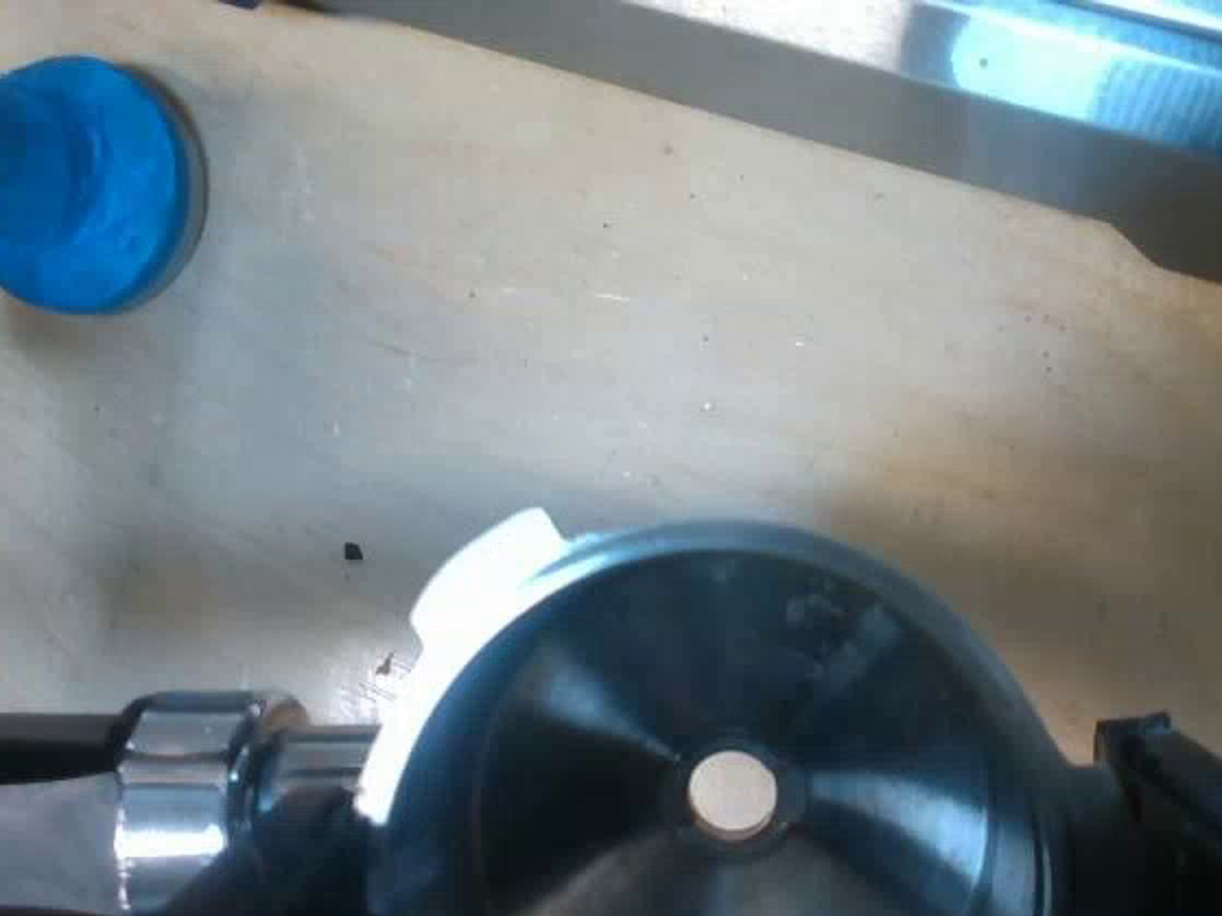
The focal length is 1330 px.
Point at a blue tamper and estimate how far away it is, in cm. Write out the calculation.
Position in the image: (77, 186)
Edge pixels: (99, 60), (99, 313)
Apparent size = 313 - 60 = 253 px
True size ≈ 4.9 cm
Distance = focal length × true size / apparent size = 1330 × 4.9 / 253 = 25.8 cm
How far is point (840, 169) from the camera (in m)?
0.246
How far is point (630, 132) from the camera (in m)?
0.254
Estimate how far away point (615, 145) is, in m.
0.255
